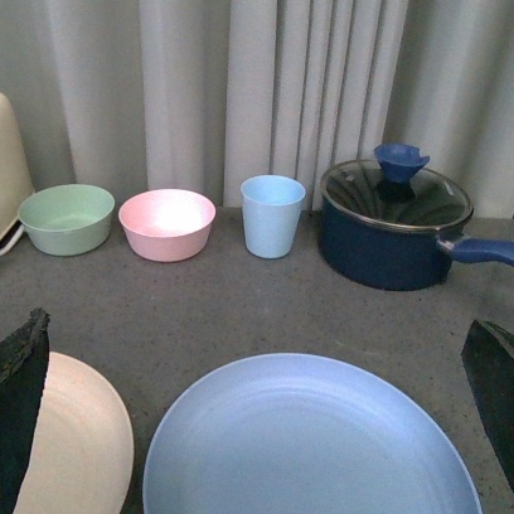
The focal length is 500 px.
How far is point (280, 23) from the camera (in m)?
0.587
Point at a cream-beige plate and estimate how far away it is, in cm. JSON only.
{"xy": [79, 430], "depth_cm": 38.9}
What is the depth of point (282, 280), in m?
0.579
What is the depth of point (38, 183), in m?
0.751
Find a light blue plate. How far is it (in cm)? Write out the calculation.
Position in the image: (311, 444)
Edge pixels: (154, 435), (445, 435)
Size in pixels = 445 - 154 = 291 px
True size ≈ 21.2 cm
Distance from the camera = focal length · true size / size in pixels = 500 · 21.2 / 291 = 36.4 cm
